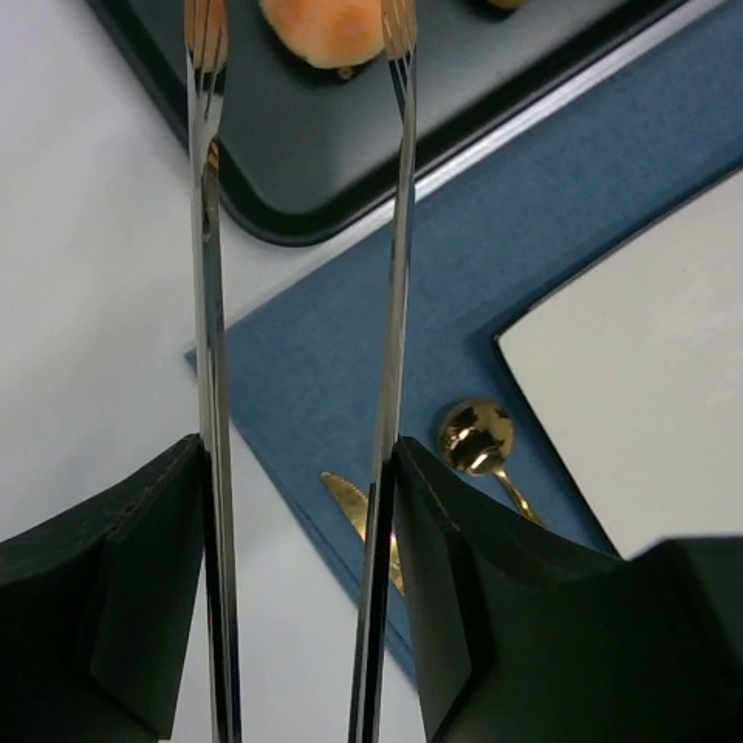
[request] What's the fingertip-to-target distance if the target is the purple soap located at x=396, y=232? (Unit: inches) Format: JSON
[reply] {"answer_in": null}
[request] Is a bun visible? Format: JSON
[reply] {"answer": true}
